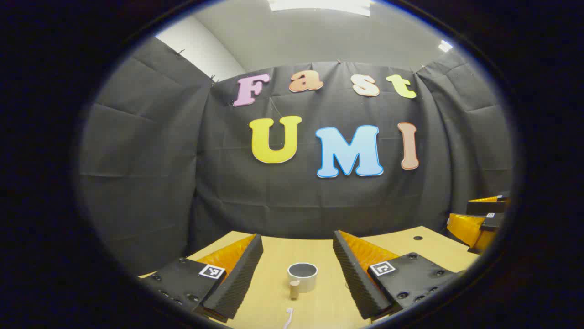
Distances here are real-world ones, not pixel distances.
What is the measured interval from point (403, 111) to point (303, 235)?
2.738 feet

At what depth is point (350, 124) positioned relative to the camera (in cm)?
56.4

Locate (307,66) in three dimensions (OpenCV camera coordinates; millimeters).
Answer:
(85, -634, 621)

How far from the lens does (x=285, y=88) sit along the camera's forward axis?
0.624 m

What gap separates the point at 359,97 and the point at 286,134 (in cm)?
41.0

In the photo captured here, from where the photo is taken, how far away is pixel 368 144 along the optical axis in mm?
542

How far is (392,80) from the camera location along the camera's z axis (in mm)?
538

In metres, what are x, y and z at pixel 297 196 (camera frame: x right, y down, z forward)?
(0.022, 0.129, 0.582)

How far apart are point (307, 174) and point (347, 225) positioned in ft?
0.962

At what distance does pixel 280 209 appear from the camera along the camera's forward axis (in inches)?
23.03

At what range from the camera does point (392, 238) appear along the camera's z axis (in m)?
0.387

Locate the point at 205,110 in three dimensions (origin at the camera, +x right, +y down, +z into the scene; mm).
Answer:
(-501, -381, 679)

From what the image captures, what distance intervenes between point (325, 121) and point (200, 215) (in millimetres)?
838

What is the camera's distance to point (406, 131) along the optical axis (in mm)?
506

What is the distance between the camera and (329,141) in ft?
1.858

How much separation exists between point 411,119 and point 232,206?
1.014m

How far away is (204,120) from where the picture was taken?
2.201ft

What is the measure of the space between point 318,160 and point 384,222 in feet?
1.419
